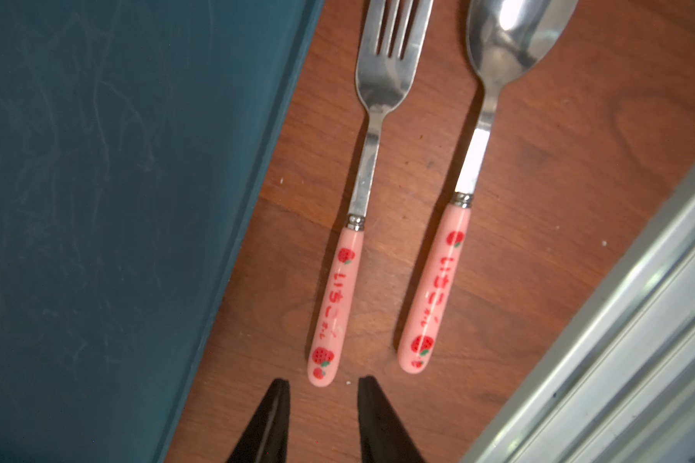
Sliding the fork seen at <389, 55> away from the spoon seen at <515, 29>? Push it left or right, as the camera sees it?
(A) right (B) left
Answer:
(B) left
When swapping the spoon seen at <515, 29> and the fork seen at <389, 55>, which object travels toward the right of the frame: the spoon seen at <515, 29> or the fork seen at <389, 55>?
(A) the fork (B) the spoon
Answer:
(A) the fork
Which way should the camera turn, right or left, for the tray seen at <124, 103> to still be visible after whatever is at the centre of the current view has left the frame?
(A) right (B) left
Answer:
(B) left
